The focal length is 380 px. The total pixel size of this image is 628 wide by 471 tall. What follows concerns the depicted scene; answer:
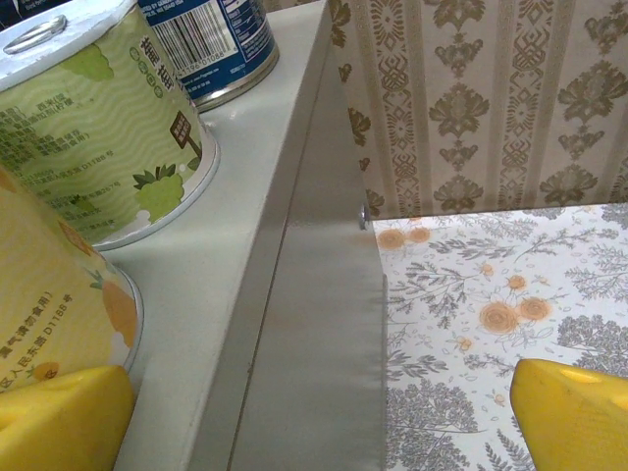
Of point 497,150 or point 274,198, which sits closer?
point 274,198

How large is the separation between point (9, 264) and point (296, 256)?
10.0 cm

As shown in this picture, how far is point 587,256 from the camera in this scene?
466 millimetres

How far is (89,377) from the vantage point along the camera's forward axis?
8.2 centimetres

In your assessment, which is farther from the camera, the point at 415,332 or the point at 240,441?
the point at 415,332

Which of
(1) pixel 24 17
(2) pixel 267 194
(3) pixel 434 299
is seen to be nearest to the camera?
(2) pixel 267 194

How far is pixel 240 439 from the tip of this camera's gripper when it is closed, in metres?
0.031

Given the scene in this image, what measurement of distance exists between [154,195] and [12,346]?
2.69 inches

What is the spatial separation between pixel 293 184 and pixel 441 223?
1.444ft

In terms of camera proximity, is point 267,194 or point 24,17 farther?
point 24,17

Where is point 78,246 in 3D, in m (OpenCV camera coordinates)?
(-0.062, 0.003, 0.099)

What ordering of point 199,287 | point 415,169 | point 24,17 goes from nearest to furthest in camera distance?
point 199,287, point 24,17, point 415,169

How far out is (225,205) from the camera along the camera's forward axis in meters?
0.140

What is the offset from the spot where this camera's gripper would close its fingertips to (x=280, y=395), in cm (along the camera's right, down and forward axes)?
(-1.4, 1.9, 3.7)

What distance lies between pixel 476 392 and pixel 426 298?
125 mm

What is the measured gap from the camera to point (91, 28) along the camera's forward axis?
0.106m

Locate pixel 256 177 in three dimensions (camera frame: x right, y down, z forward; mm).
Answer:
(-23, -22, 146)

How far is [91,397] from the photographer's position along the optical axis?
0.079 m

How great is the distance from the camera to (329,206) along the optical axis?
0.225m

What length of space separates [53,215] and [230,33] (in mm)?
124

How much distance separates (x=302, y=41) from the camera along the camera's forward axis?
0.224m

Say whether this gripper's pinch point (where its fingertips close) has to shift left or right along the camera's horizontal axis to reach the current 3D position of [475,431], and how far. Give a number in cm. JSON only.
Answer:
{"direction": "right", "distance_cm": 15.6}

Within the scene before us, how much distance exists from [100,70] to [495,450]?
0.424m

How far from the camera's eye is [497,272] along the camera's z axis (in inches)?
19.03

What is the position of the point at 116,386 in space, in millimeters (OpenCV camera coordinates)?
(-46, 35, 87)

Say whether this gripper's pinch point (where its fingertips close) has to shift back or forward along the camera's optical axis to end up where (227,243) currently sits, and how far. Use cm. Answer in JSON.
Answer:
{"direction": "forward", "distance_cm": 3.2}

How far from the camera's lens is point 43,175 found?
11.6 centimetres
